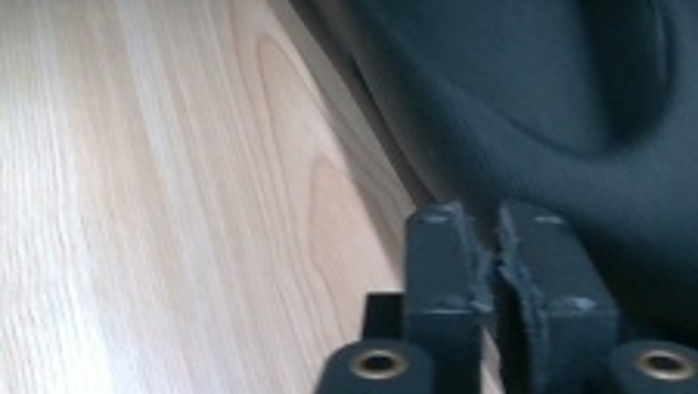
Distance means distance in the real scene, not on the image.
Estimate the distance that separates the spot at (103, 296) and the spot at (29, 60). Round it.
The 3D distance between the spot at (103, 296) and the spot at (29, 60) comes to 5 inches.
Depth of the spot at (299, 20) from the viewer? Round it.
The spot at (299, 20) appears at a camera distance of 9 inches.
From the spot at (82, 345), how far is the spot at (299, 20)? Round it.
The real-world distance between the spot at (82, 345) and the spot at (299, 20) is approximately 5 inches.
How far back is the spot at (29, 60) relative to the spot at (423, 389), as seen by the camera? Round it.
In this image, the spot at (29, 60) is behind the spot at (423, 389) by roughly 8 inches.
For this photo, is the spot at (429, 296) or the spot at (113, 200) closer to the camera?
In this photo, of the spot at (429, 296) and the spot at (113, 200), the one closer to the camera is the spot at (429, 296).
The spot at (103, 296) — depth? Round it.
The estimated depth of the spot at (103, 296) from the camera is 8 inches.
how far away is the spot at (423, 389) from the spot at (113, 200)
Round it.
In the real scene, the spot at (113, 200) and the spot at (423, 389) are separated by 7 inches, point to point.
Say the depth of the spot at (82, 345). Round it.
The spot at (82, 345) is at a depth of 7 inches.
